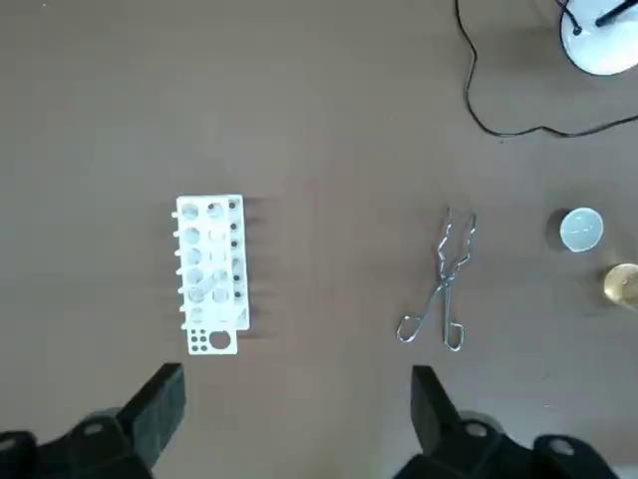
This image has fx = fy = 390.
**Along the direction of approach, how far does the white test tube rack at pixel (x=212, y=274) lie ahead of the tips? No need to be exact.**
about 0.37 meters

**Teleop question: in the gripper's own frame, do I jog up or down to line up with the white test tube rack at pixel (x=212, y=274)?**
down

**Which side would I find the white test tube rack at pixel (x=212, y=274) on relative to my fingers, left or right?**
left

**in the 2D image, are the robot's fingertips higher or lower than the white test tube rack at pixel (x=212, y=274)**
lower

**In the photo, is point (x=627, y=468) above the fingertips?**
no

